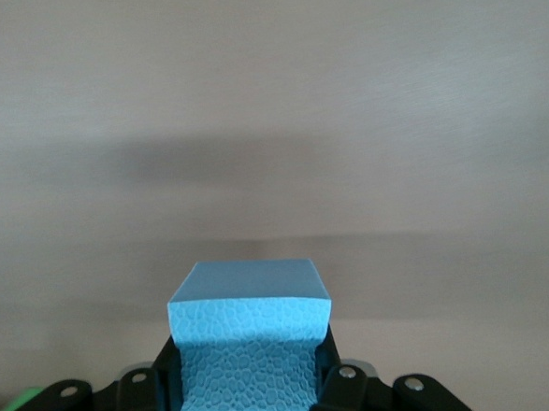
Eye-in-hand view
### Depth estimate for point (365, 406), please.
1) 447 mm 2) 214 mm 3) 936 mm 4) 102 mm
4

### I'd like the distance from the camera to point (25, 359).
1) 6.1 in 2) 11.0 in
2

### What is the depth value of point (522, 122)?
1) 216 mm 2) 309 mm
1

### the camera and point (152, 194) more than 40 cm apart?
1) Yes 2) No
2

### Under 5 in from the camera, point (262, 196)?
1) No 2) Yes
1

